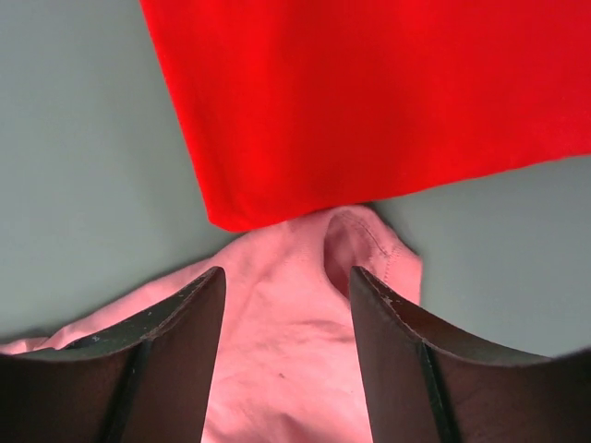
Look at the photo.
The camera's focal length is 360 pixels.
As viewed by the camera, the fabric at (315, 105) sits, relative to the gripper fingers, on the right.
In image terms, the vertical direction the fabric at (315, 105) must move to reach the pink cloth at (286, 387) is down.
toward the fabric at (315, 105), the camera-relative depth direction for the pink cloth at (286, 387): closer
